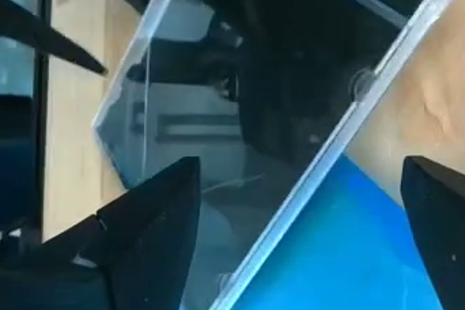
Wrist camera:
To get the grey insert @ <259, 93> to the blue case @ <339, 257>, which way does it have to go in the frame: down or up? Down
Relative to the grey insert @ <259, 93>, is the gripper on the right or the left in this photo? Right
Tell me if the blue case @ <339, 257> is on the left or right side of the fingertips as seen in the image. Right
